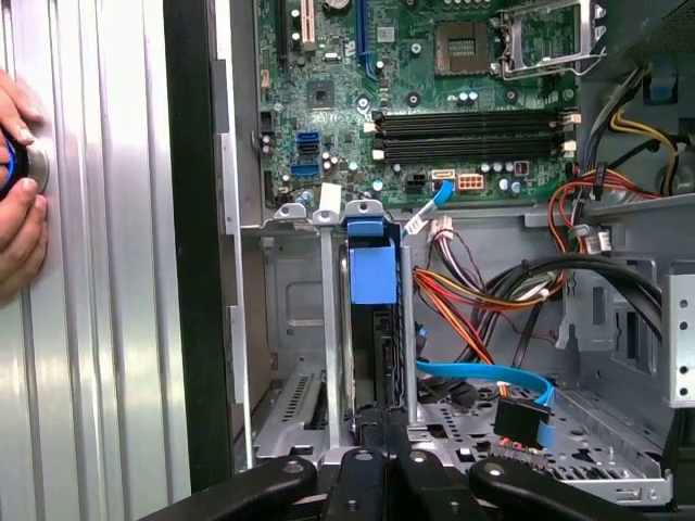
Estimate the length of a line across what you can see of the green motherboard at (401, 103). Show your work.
True size ≈ 24.3 cm
Edges: (261, 103), (577, 103)
Size in pixels = 577 - 261 = 316 px
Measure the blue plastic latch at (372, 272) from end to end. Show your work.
True size ≈ 2.6 cm
Edges: (372, 247), (374, 304)
Size in pixels = √((374 - 372)² + (304 - 247)²) = 57 px
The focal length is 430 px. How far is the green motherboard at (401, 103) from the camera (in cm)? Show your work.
Distance = focal length × true size / size in pixels = 430 × 24.3 / 316 = 33.1 cm
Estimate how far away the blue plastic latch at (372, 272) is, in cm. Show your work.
Distance = focal length × true size / size in pixels = 430 × 2.6 / 57 = 19.6 cm
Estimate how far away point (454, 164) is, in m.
0.330
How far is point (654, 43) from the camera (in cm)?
27.6
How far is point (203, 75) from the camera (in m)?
0.180
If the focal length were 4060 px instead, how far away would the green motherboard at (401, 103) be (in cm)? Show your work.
Distance = focal length × true size / size in pixels = 4060 × 24.3 / 316 = 312.2 cm
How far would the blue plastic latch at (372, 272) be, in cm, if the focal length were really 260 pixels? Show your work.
Distance = focal length × true size / size in pixels = 260 × 2.6 / 57 = 11.9 cm
